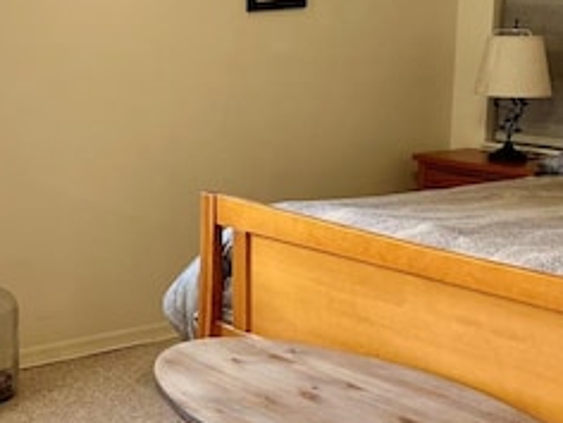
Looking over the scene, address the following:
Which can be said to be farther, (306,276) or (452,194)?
(452,194)

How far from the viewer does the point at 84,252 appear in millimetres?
3896

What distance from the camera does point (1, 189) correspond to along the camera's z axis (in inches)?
143

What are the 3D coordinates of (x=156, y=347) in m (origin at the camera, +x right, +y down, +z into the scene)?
(-0.48, 0.52, 4.09)

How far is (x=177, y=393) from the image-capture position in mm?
2325

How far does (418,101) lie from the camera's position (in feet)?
16.2

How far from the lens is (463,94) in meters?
5.04

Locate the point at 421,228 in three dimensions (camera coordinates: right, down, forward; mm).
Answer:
(354, 42, 2889)

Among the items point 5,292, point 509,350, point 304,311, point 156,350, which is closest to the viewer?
point 509,350

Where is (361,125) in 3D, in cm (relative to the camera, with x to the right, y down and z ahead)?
(33, -37, 474)

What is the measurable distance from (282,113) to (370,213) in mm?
1401

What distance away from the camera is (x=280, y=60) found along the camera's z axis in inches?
173

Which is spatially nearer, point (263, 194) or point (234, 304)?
point (234, 304)

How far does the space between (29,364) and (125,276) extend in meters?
0.51

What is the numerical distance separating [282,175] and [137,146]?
2.46 feet

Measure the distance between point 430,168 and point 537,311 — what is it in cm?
229

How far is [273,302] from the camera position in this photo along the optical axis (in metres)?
3.00

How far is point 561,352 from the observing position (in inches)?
93.2

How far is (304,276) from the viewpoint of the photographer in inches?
114

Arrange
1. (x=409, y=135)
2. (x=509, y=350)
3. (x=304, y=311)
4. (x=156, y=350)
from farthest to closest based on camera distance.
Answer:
1. (x=409, y=135)
2. (x=156, y=350)
3. (x=304, y=311)
4. (x=509, y=350)

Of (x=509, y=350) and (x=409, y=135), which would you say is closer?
(x=509, y=350)

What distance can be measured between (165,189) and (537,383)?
1997 millimetres

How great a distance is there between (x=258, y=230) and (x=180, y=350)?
1.61 ft
